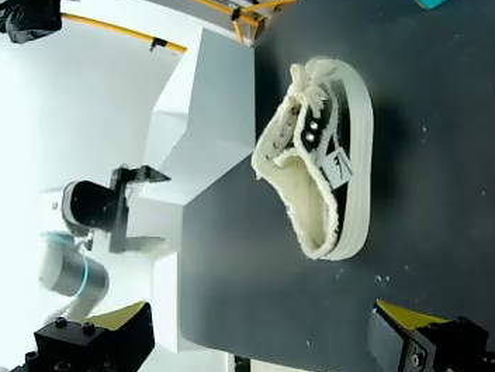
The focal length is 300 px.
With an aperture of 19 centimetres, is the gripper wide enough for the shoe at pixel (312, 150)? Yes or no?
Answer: yes
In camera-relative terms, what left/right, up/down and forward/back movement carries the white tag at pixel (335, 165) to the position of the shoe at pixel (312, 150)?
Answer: 2.5 centimetres to the left; 1.4 centimetres up; 0.8 centimetres back
